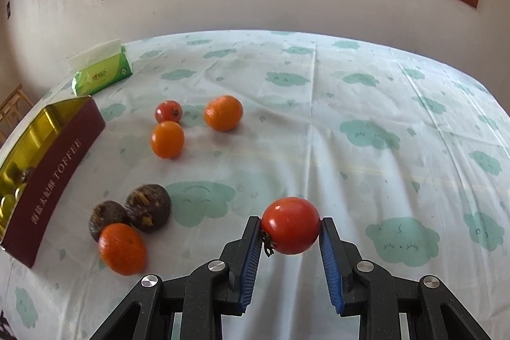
Operator: Find the depth of the red tomato near (290, 225). Roughly is fine.
Robot: 0.10m.
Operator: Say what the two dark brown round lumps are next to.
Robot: The two dark lumps are next to an orange-colored round fruit on the tablecloth.
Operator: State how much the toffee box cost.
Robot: I can't tell the price of the toffee box from the photo.
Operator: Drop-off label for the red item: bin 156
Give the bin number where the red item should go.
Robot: Bin 156
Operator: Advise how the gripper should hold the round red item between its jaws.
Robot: Gently, without squeezing hard
